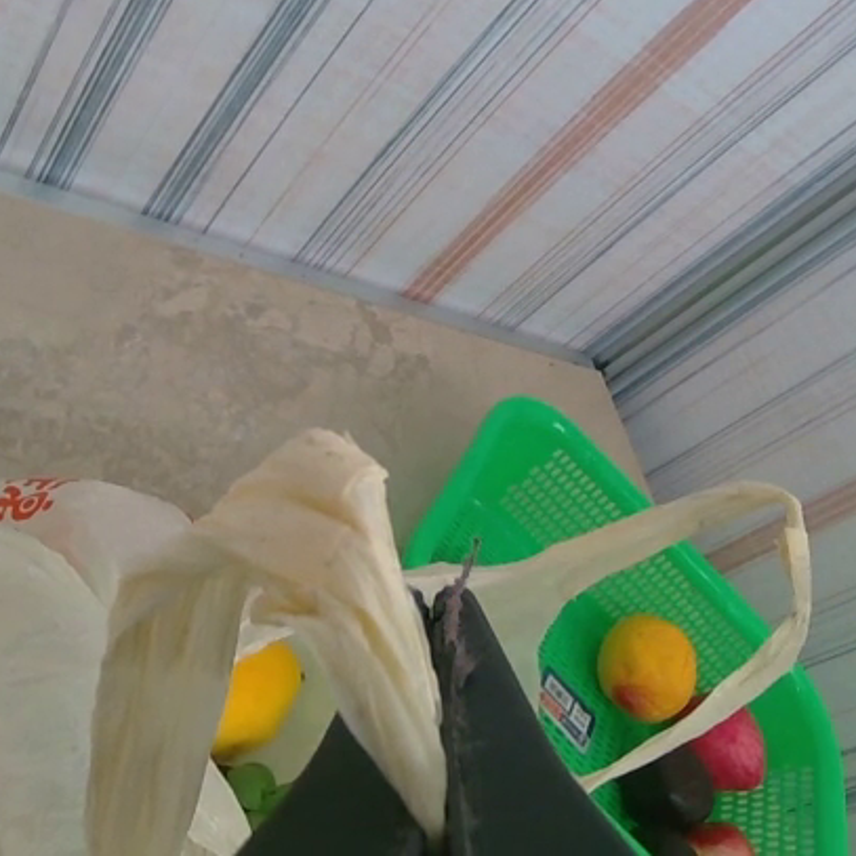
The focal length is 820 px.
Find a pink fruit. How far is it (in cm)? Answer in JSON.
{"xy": [732, 751], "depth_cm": 58.9}
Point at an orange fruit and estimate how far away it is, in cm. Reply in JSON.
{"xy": [648, 661], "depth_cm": 58.9}
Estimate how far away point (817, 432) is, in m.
0.80
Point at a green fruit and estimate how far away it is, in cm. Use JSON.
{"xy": [251, 781], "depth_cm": 35.9}
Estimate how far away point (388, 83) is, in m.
0.60
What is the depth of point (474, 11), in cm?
56.3
